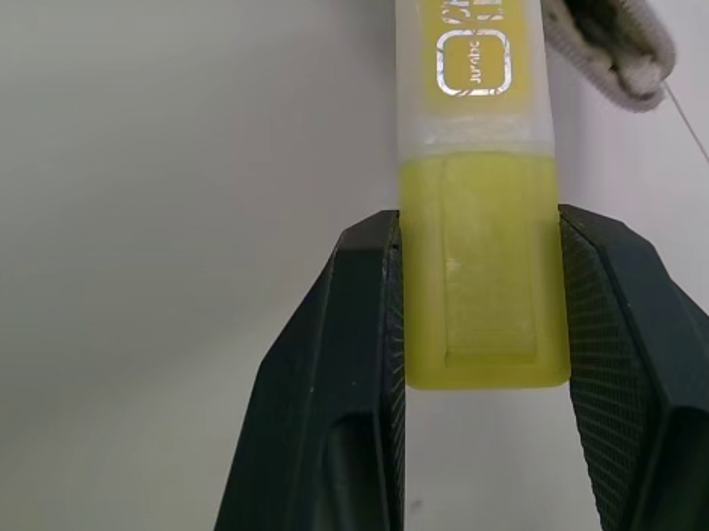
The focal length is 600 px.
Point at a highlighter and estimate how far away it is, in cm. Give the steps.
Location: (479, 200)
Edges: (398, 107), (547, 102)
Size in pixels = sqrt((547 - 398)**2 + (107 - 102)**2) = 149 px
Actual size ~ 2.4 cm
Depth = focal length * actual size / size in pixels = 600 * 2.4 / 149 = 9.7 cm
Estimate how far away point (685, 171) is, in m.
0.260
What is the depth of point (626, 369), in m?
0.063
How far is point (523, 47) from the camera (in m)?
0.098
